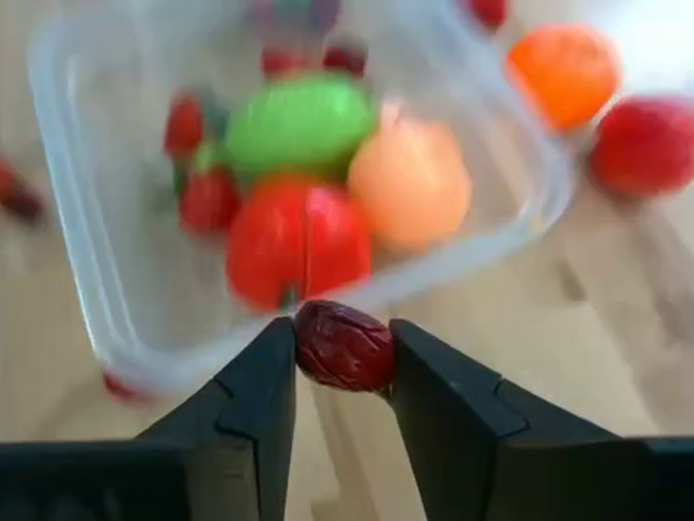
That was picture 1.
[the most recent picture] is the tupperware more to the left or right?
left
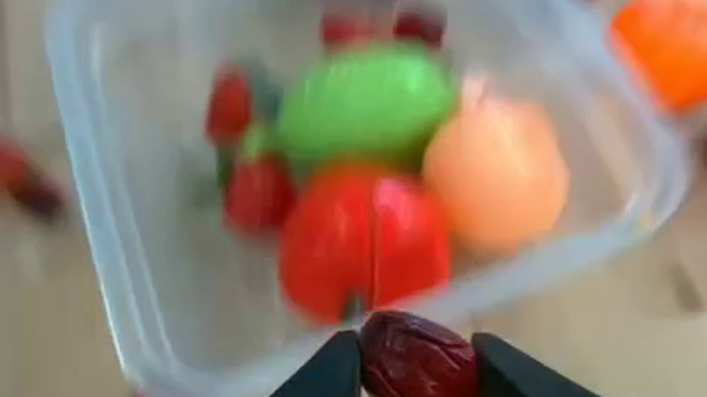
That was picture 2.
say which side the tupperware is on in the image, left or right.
left
